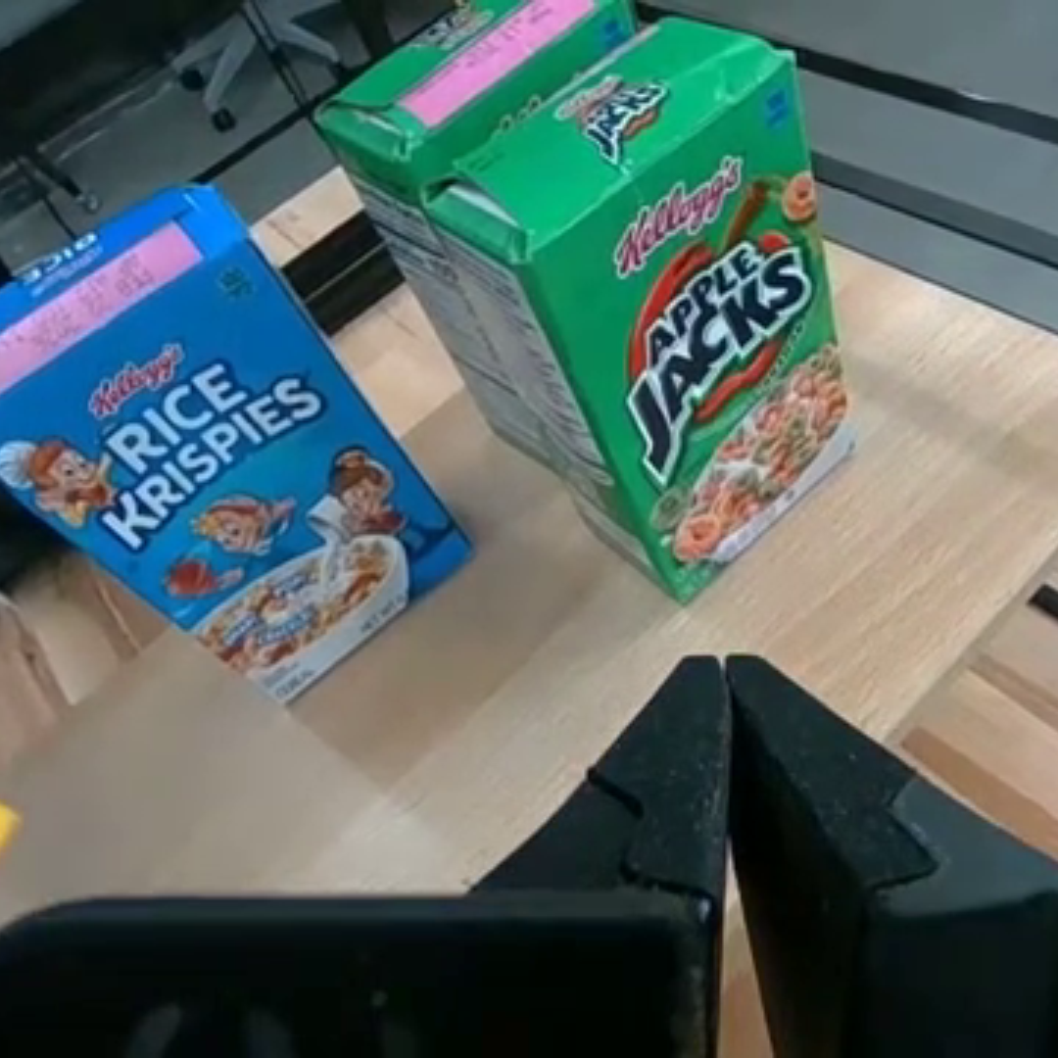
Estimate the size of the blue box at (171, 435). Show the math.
True size ≈ 12.7 cm
Edge pixels: (48, 262), (334, 662)
Size in the image = sqrt((334 - 48)^2 + (662 - 262)^2) = 492 px
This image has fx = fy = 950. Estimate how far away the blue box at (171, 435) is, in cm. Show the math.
Depth = focal length * true size / size in the image = 950 * 12.7 / 492 = 24.5 cm
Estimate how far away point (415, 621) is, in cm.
28.6
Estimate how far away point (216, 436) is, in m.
0.222
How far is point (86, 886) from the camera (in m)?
0.261
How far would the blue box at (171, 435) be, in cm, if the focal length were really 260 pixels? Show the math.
Depth = focal length * true size / size in the image = 260 * 12.7 / 492 = 6.7 cm
